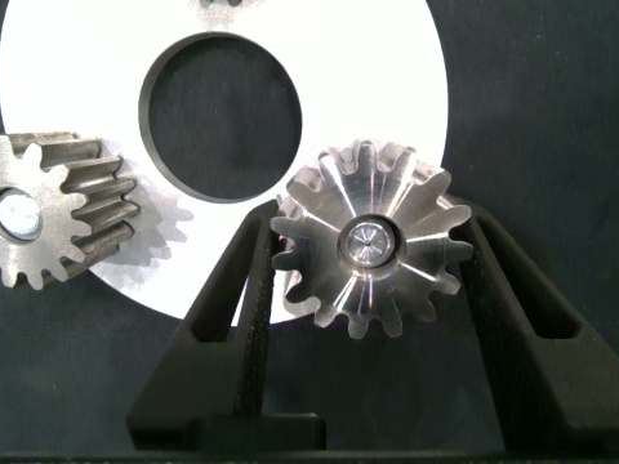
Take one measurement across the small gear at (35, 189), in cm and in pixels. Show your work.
Physical size ≈ 4.1 cm
Endpoints: (31, 134), (44, 285)
Apparent size = √((44 − 31)² + (285 − 134)²) = 152 px
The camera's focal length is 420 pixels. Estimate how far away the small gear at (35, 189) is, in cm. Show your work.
Depth = focal length × physical size ÷ apparent size = 420 × 4.1 ÷ 152 = 11.3 cm
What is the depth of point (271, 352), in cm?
15.7
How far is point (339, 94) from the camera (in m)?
0.122
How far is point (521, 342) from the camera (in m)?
0.076
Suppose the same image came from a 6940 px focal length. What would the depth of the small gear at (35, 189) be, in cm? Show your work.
Depth = focal length × physical size ÷ apparent size = 6940 × 4.1 ÷ 152 = 187.2 cm
